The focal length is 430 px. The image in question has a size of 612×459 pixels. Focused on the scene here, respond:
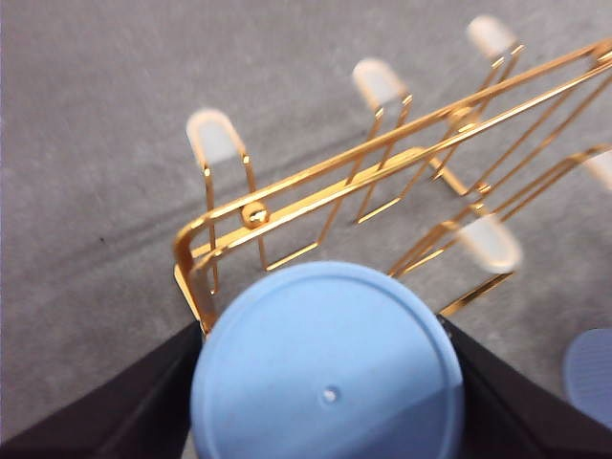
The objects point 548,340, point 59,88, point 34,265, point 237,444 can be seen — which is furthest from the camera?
point 59,88

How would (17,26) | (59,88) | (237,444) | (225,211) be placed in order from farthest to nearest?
(17,26) → (59,88) → (225,211) → (237,444)

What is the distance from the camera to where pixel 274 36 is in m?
0.42

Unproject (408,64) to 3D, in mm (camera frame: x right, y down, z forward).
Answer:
(88, -160, 424)

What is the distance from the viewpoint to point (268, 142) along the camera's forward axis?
0.36 metres

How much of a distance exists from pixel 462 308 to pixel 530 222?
104mm

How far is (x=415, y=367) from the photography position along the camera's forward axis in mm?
93

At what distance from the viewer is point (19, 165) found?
32.1 cm

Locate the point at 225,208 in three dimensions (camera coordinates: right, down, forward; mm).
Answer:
(-29, -6, 136)

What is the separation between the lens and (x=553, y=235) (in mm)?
359

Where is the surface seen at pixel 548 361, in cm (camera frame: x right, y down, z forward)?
(16.3, 9.4, 30.9)

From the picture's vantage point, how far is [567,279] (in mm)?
341

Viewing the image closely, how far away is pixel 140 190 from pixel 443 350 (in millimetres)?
286

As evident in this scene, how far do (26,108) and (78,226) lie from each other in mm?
117

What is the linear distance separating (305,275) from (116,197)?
0.887ft

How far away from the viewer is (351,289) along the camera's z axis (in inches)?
3.77

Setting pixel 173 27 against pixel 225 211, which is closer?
pixel 225 211

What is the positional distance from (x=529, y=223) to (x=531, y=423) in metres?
0.32

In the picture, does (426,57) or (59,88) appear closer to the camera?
(59,88)

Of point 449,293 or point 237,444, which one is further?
point 449,293

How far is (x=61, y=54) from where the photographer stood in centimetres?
37.1

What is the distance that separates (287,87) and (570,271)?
0.28 meters

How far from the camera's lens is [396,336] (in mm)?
94
